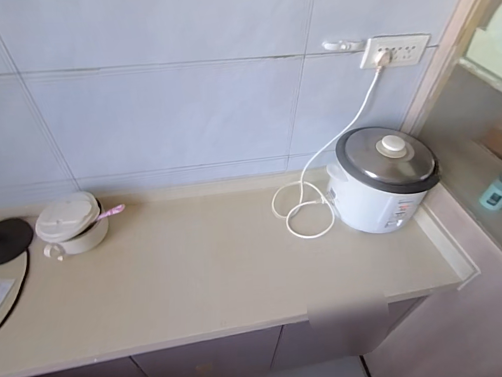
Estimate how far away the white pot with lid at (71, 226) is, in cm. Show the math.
Opposite edges: (37, 236), (102, 207)
Real size ≈ 18.4 cm
Size in pixels = √((102 − 37)² + (236 − 207)²) = 71 px
Focal length ≈ 300 px
Depth = focal length × real size / size in pixels = 300 × 18.4 / 71 = 77.7 cm
